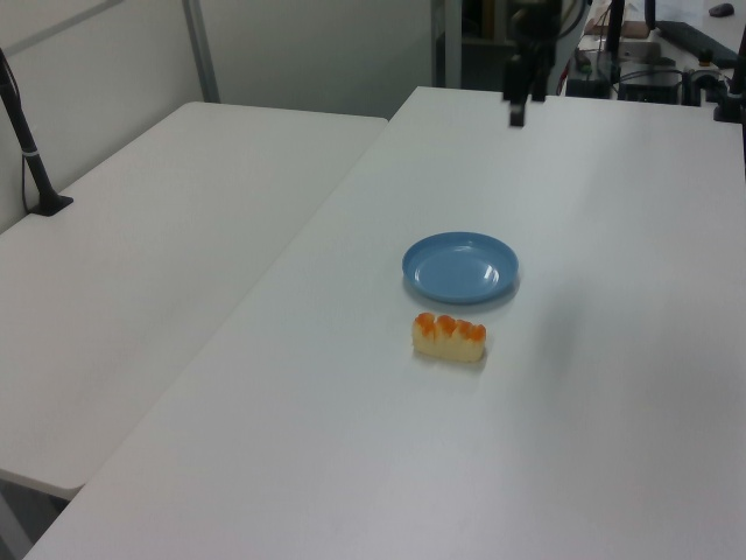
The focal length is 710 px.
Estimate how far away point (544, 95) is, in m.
1.055
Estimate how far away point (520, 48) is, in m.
0.949
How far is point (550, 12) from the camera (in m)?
0.919
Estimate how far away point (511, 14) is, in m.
0.936
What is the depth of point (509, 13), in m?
0.939
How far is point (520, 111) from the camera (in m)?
0.983
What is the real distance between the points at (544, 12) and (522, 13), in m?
0.028
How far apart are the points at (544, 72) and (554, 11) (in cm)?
12.0
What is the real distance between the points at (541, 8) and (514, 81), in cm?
9.4
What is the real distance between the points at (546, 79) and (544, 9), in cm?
14.2
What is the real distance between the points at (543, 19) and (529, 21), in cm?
1.8
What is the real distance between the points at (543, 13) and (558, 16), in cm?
2.9
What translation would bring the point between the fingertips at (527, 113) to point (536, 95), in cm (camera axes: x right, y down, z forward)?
1.9, -3.3, 2.4
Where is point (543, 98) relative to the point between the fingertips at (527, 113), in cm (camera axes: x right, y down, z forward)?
2.9, -2.8, 2.2
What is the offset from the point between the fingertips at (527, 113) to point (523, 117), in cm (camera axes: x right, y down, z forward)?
-1.5, 1.6, -4.7
